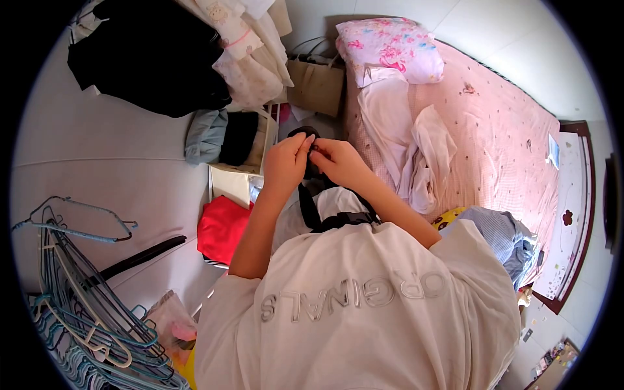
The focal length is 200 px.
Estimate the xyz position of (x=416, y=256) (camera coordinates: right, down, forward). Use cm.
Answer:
(11.1, 5.7, 19.1)

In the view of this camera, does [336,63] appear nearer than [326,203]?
No

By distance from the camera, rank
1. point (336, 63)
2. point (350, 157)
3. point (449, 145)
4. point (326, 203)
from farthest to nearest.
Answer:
point (336, 63)
point (449, 145)
point (326, 203)
point (350, 157)

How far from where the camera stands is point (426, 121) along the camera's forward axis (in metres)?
0.614

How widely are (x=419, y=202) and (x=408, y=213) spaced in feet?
1.251

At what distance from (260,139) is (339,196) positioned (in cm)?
59.8

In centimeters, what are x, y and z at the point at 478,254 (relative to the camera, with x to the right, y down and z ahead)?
(21.4, 6.6, 18.6)

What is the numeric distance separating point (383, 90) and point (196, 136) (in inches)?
31.65

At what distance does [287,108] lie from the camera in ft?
3.778

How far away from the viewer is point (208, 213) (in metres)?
0.893

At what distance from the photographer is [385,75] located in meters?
0.575

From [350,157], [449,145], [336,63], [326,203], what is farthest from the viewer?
[336,63]

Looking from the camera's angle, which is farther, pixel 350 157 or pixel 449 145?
pixel 449 145

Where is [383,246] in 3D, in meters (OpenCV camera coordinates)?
(0.075, 0.046, 0.201)

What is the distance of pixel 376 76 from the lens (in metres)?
0.577

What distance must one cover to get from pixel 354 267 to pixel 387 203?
13.4 centimetres

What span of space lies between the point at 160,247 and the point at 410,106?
1181 mm

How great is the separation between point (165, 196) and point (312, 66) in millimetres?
973

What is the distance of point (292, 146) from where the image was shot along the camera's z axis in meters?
0.277

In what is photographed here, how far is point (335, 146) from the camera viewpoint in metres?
0.289

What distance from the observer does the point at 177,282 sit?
0.681m

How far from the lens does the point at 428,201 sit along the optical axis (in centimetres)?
59.0

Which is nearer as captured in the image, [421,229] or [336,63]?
[421,229]
